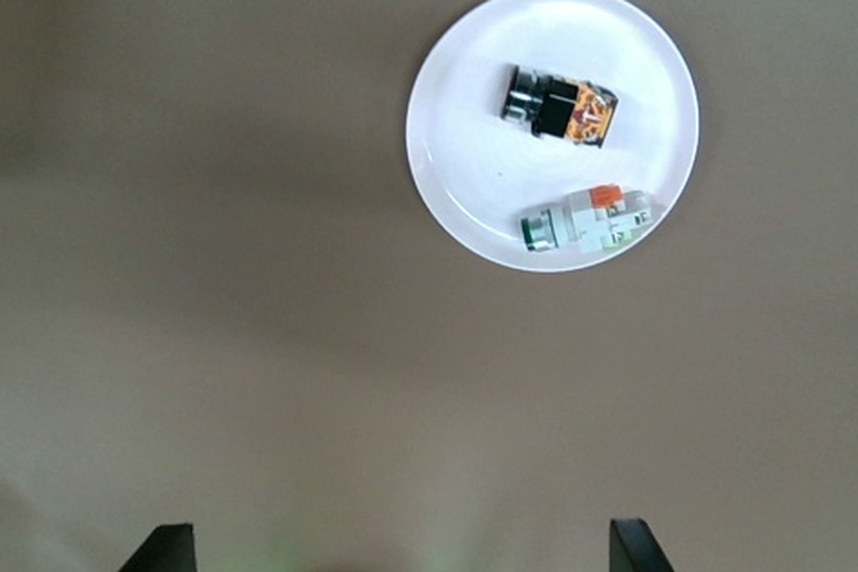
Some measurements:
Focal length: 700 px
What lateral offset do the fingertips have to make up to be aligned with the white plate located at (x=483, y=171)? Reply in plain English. Centering the tool tip on the white plate located at (x=483, y=171) calls for a sideways translation of 3.7 centimetres right.
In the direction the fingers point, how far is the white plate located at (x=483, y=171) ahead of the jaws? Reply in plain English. The forward distance from the fingertips along the approach axis to the white plate located at (x=483, y=171) is 32.6 centimetres.
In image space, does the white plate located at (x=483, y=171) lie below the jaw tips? No.
